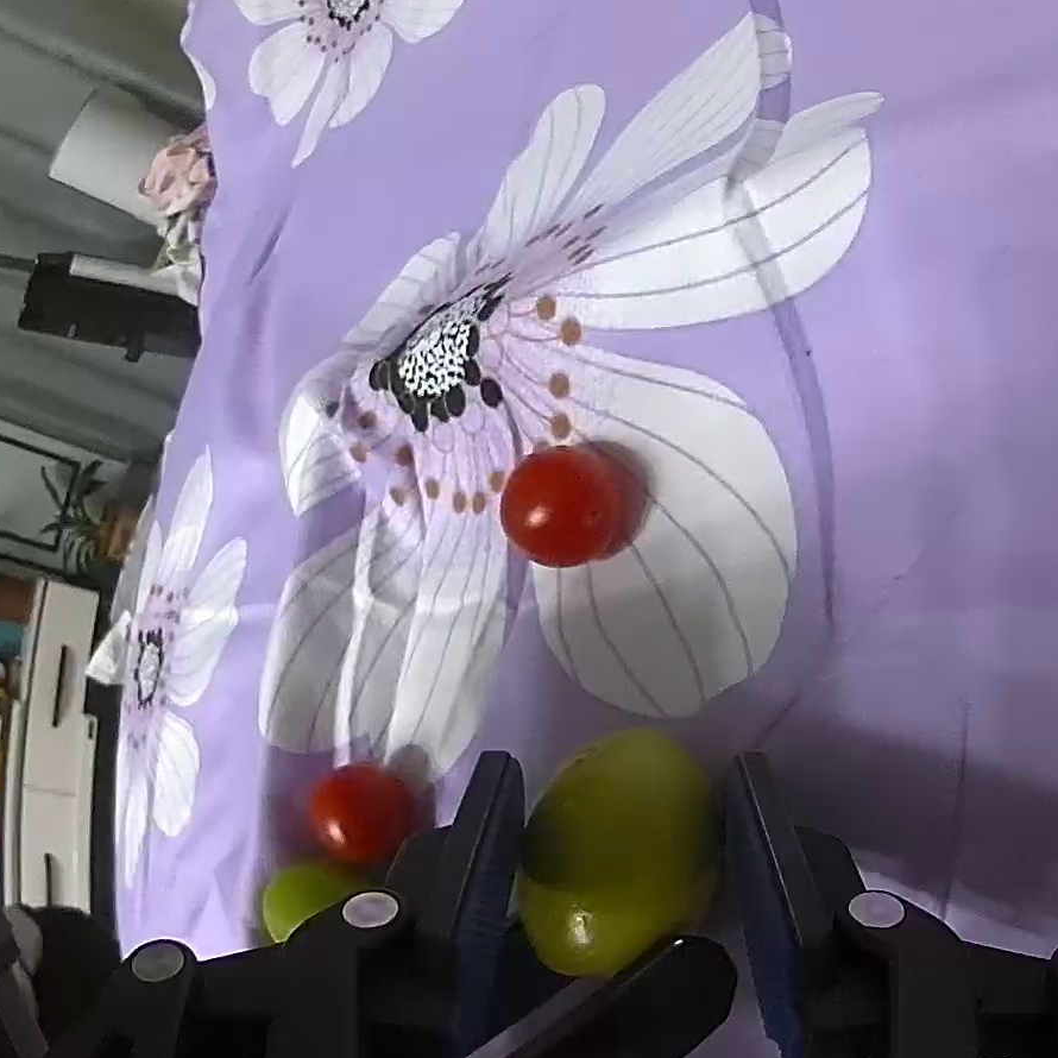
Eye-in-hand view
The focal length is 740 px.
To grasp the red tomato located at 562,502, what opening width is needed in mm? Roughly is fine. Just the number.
27
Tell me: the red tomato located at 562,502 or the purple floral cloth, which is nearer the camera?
purple floral cloth
